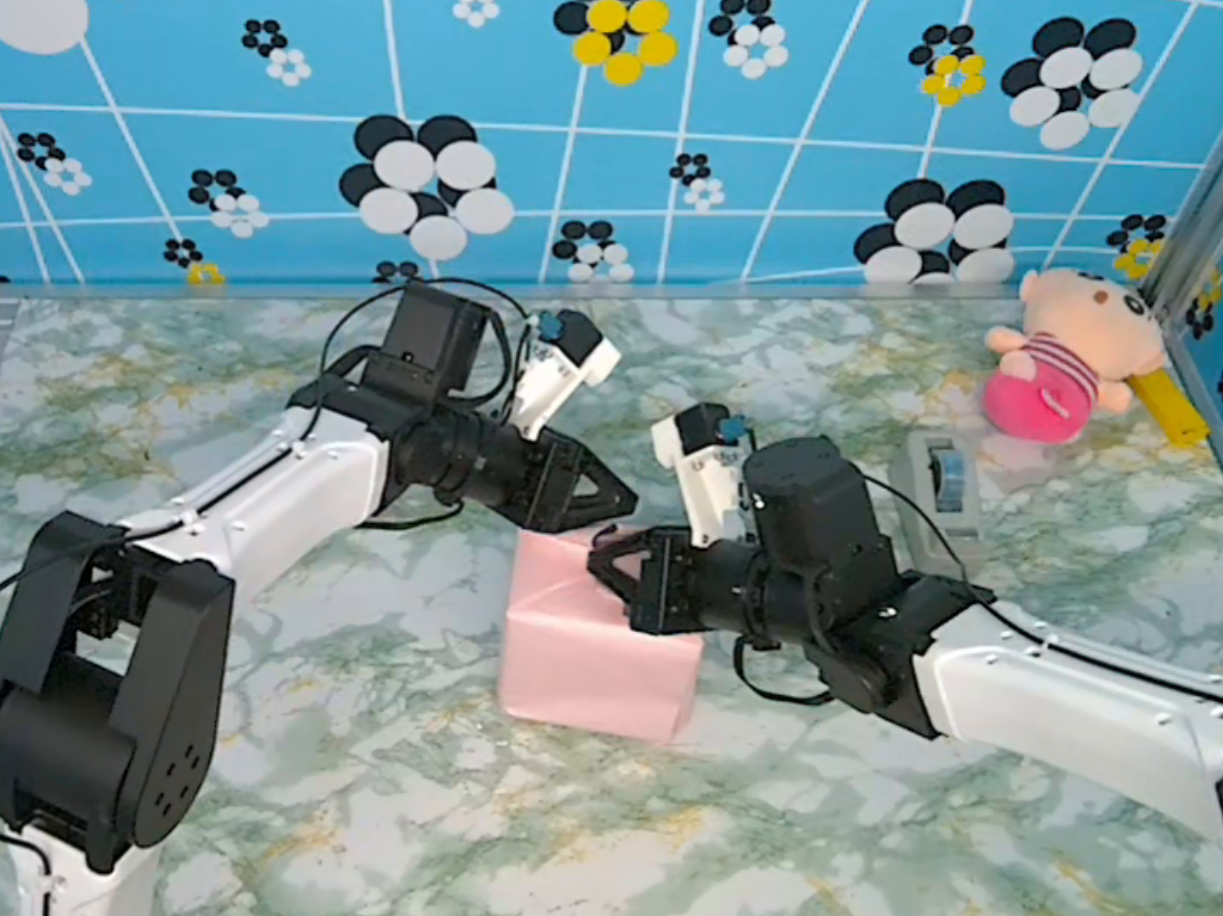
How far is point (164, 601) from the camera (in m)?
0.531
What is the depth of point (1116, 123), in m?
1.121
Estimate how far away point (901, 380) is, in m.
1.165
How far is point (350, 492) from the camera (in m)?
0.684
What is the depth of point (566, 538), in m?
0.858
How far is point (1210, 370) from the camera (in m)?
1.204
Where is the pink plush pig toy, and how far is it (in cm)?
(1080, 344), 109.5 cm
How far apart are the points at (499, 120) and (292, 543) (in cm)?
60.1
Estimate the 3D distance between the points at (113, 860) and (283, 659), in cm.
43.4
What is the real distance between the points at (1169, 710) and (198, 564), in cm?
41.9
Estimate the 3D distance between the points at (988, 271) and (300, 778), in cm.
82.5
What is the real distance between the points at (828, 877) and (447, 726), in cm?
29.1
